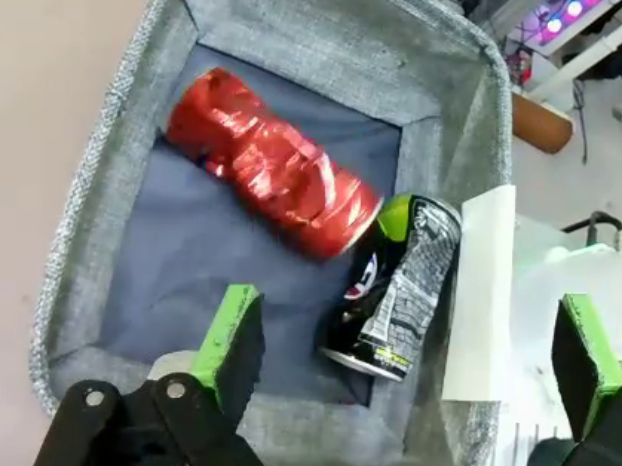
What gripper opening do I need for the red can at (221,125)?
4.7 centimetres
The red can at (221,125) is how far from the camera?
28.2 centimetres
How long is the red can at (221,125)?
12.4 centimetres
